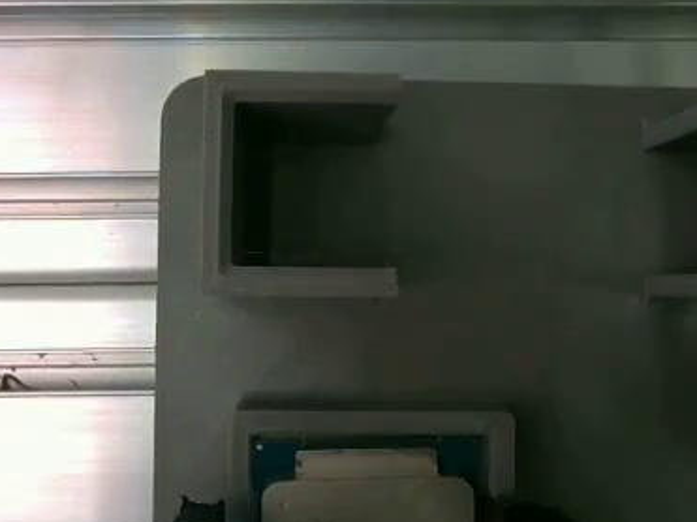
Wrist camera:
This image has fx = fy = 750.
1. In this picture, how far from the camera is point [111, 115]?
16.8 cm
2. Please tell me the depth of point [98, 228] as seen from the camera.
16.7 cm
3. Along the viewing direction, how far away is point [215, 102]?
12.5 cm
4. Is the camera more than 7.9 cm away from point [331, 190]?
Yep
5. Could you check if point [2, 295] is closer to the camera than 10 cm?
Nope
